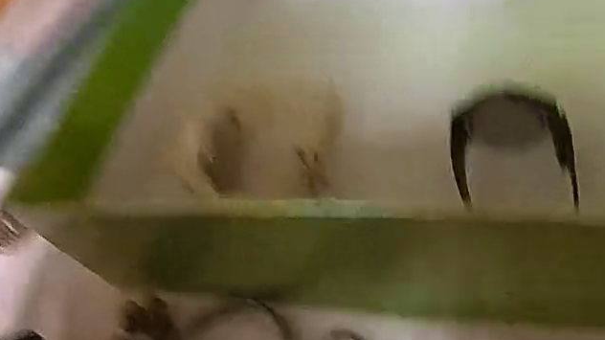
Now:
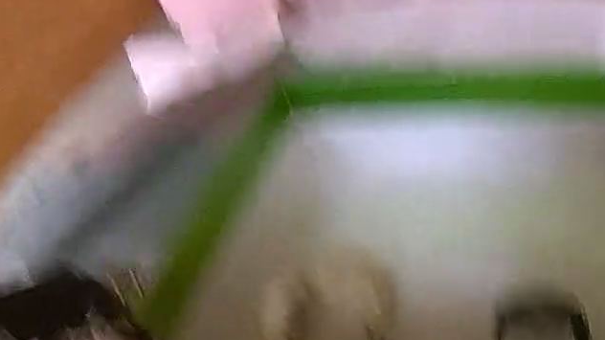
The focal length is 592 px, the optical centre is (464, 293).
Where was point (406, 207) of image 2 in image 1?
[355, 23]
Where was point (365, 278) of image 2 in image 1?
[301, 100]
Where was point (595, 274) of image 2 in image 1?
[579, 76]
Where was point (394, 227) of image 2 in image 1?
[341, 45]
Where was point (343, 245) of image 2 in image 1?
[283, 72]
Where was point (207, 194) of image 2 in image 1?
[119, 31]
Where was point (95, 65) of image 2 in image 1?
out of view
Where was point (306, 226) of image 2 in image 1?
[244, 59]
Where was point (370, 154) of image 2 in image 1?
out of view
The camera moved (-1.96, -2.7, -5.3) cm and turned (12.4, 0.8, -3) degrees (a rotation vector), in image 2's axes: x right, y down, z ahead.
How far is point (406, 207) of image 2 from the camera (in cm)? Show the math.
Match in image 1: (355, 23)
Lens distortion: too large to triangulate
Estimated depth ≈ 35.8 cm
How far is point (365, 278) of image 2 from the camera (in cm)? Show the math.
Match in image 1: (301, 100)
Lens distortion: too large to triangulate
Estimated depth ≈ 31.0 cm
